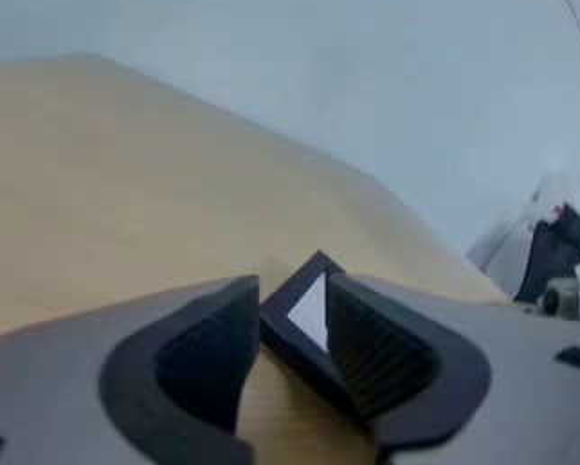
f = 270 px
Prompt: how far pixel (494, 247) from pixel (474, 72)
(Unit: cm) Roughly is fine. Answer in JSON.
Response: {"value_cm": 113}

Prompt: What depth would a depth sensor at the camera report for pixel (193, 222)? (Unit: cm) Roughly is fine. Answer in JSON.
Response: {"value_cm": 26}

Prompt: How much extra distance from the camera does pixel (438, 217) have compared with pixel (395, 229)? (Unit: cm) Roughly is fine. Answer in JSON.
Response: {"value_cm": 62}

